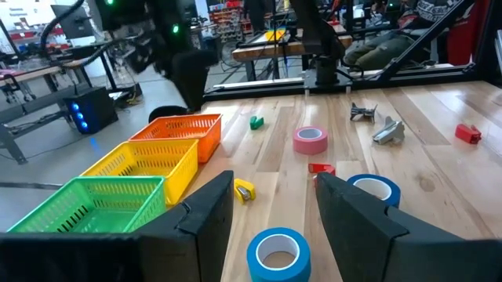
Prompt: alignment move for the green basket located at (105, 204)?
Response: 8.9 inches to the left, then 6.1 inches down

Prompt: Does the pink roll located at (311, 136) lie left or right of the jaws?
Response: right

Prompt: In a straight line, how far is the orange basket located at (198, 126) from the fingertips?
Response: 17.7 inches

